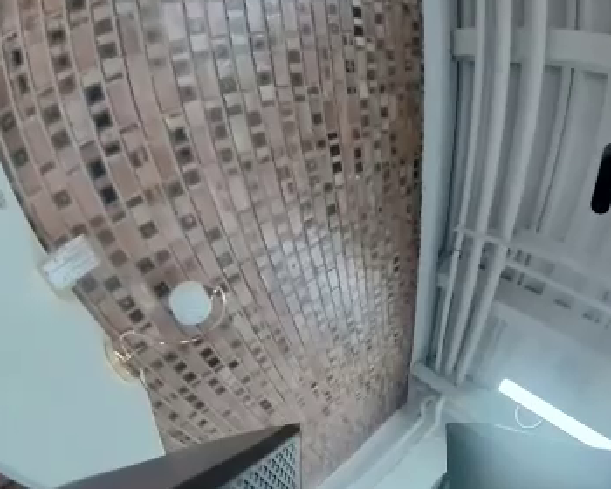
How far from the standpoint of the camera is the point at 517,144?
1031 mm

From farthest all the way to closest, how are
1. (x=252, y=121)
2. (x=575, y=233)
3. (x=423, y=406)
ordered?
1. (x=423, y=406)
2. (x=575, y=233)
3. (x=252, y=121)

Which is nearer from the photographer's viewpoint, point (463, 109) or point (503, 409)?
point (463, 109)

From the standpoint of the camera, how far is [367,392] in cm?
200.3

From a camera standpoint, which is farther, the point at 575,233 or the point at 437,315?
the point at 437,315

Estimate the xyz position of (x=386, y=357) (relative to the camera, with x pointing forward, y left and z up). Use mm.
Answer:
(1974, -649, -936)

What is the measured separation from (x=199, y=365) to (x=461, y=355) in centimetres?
209.0

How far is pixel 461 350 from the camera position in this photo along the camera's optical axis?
1932 millimetres

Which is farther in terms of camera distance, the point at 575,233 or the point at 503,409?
the point at 503,409

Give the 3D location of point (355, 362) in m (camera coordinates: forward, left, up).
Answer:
(1.707, -0.325, -0.828)

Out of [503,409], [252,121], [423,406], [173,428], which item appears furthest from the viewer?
[423,406]

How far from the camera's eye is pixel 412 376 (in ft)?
8.037

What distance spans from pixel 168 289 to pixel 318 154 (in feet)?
2.369

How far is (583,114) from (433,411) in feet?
9.329

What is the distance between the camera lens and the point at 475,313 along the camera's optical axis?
1646 millimetres

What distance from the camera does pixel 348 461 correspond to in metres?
2.318

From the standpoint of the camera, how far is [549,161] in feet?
3.939

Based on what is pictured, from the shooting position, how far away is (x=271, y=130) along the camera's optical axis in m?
0.908

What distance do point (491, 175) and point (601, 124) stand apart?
2.534ft

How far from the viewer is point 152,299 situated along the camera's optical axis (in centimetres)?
85.6

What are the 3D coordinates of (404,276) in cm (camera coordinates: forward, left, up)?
(168.6, -66.1, -21.0)

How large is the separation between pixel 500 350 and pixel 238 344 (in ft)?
7.980

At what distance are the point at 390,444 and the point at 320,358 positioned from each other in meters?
2.029
